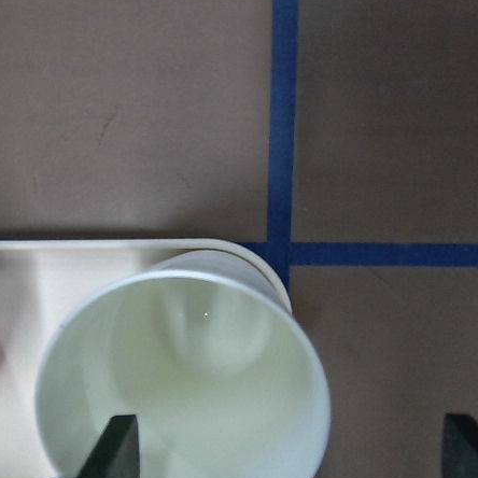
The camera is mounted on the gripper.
how much further forward from the jaw tips to the green cup at column 180, row 382
Give it in centimeters.
approx. 5.1 cm
which way to nudge the arm for the green cup at column 180, row 382, left or right
left
